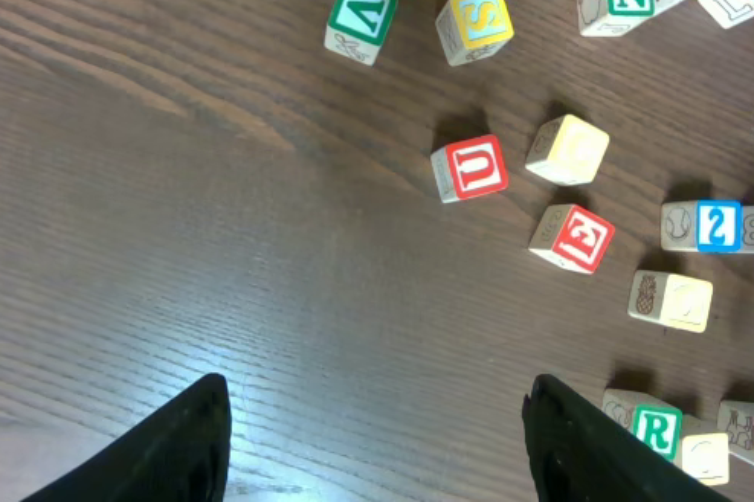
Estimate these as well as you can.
Q1. Estimate from the photo: is the yellow-faced cube located at column 565, row 156 more than 46 centimetres from the gripper's fingertips in a straight line? Reply YES or NO.
A1. NO

Q2. Hey, the place where the yellow-faced cube located at column 565, row 156 is: how would the pale block located at column 670, row 298 have to move to get there, in the camera's left/right, up/down and forward/back? Answer in centimetres.
A2. 6.4 centimetres to the left, 8.0 centimetres up, 0.9 centimetres back

